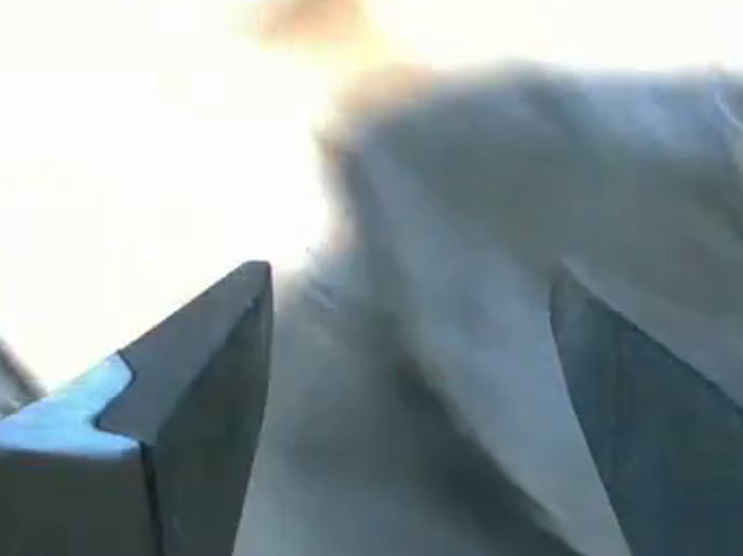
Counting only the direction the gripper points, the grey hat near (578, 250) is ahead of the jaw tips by 0.088 m.
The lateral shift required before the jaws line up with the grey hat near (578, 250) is 0.053 m to the right.
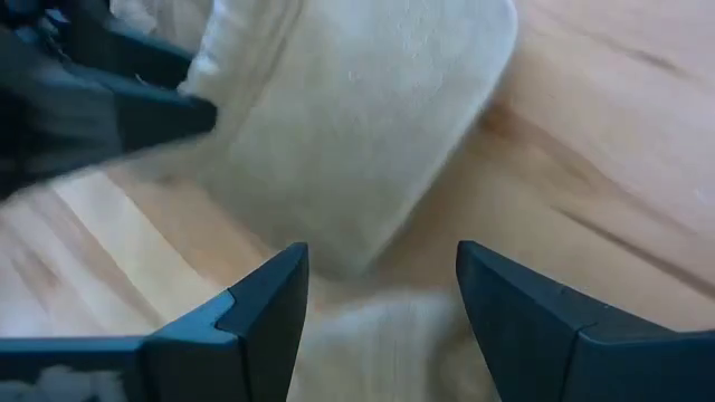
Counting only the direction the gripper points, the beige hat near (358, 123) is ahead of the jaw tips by 0.066 m.
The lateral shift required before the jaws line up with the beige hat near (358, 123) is 0.010 m to the left.
